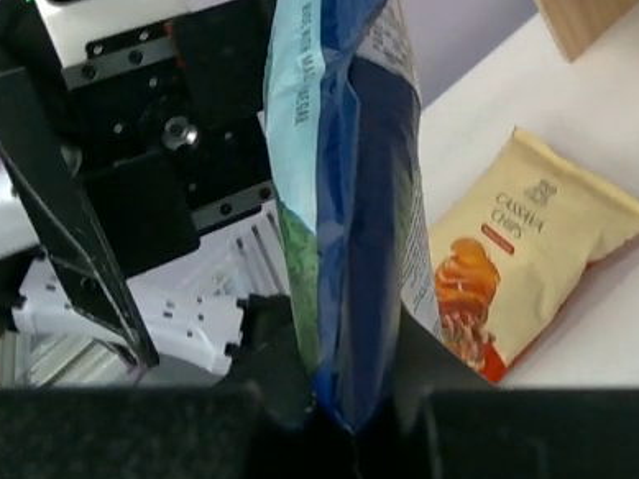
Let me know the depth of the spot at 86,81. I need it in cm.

It's 26.3 centimeters away.

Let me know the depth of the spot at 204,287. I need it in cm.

It's 93.9 centimeters away.

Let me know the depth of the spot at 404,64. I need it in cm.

It's 10.0 centimeters away.

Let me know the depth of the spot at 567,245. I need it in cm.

It's 56.5 centimeters away.

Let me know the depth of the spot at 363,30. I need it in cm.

It's 9.5 centimeters away.

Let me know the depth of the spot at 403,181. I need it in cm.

It's 9.3 centimeters away.

